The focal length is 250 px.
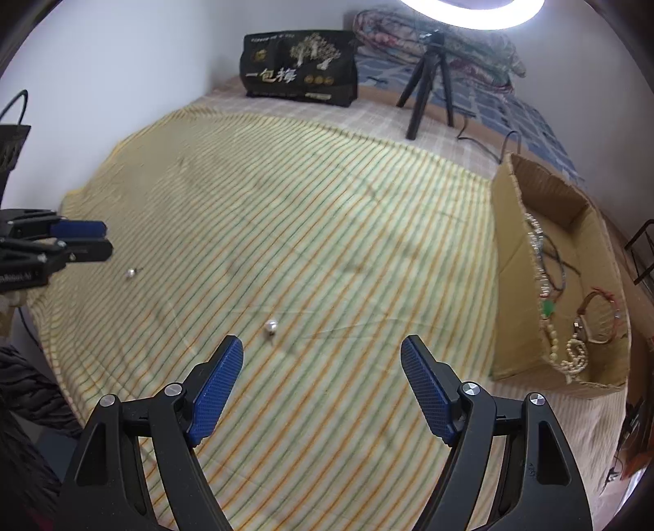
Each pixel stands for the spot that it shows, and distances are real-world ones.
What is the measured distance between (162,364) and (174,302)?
0.054 m

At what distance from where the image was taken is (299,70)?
35.3 centimetres

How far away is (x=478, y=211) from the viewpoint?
244 millimetres

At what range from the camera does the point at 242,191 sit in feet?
0.835

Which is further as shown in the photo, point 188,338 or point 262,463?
point 188,338

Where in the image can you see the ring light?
(474, 12)

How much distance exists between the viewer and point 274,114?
0.361 metres

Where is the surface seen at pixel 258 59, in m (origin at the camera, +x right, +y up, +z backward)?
(-0.124, 0.418, -0.351)

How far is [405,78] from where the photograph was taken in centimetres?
58.1

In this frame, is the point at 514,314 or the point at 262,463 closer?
the point at 262,463

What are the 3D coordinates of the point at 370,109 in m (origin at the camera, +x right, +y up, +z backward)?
(0.087, 0.294, -0.381)

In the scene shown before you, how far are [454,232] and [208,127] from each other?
0.395 meters

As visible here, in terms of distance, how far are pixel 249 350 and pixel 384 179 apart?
0.222 m

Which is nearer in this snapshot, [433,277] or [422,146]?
[433,277]

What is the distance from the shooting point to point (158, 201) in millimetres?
250

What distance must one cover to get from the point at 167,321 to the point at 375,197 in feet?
0.750

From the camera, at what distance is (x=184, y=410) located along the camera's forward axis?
6.1 centimetres

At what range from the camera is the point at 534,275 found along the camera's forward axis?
0.129 m
